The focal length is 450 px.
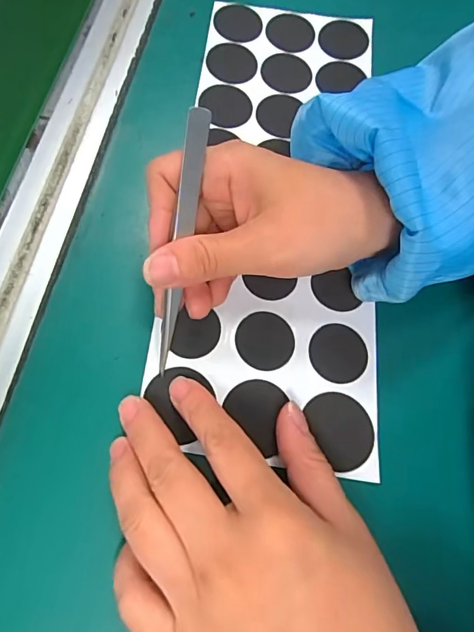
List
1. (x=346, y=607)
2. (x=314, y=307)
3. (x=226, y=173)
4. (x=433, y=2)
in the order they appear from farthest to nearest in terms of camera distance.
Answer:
1. (x=433, y=2)
2. (x=314, y=307)
3. (x=226, y=173)
4. (x=346, y=607)

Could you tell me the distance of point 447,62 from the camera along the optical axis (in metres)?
0.271

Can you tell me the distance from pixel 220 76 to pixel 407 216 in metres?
0.177

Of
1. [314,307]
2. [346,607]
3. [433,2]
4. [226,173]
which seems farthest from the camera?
[433,2]

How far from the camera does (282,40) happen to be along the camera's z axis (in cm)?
29.9

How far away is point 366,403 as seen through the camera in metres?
0.234

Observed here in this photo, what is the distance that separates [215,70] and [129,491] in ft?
0.831

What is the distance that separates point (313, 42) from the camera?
0.299 m

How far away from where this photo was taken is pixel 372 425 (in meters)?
0.230

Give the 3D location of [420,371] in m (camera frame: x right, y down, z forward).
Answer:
(0.092, 0.026, 0.244)

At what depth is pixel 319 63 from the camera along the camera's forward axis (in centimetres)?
30.1

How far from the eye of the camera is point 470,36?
0.852ft

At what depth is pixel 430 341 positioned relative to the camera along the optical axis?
0.248m

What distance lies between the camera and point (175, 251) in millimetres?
185

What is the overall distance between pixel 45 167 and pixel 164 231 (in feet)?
0.369

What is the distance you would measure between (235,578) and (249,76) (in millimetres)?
273

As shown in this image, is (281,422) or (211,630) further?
(281,422)

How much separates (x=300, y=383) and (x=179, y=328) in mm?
66

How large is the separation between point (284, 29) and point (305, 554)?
1.036 ft

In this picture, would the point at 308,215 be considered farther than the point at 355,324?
No

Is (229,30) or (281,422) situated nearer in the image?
(281,422)

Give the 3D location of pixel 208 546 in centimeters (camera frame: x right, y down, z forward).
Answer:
(-1.1, 7.6, 16.2)

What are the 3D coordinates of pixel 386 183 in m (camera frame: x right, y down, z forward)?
(0.058, -0.053, 0.176)
